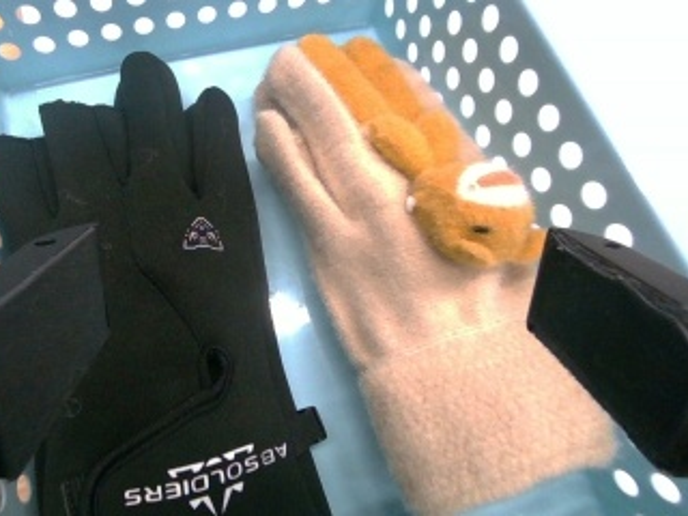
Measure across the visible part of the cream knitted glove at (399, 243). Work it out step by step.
Physical span ~ 17.5 cm
Edges: (308, 61), (522, 488)
Span in the image = sqrt((522 - 308)**2 + (488 - 61)**2) = 478 px
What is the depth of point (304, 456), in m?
0.16
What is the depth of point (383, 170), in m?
0.17
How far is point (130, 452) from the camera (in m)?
0.13
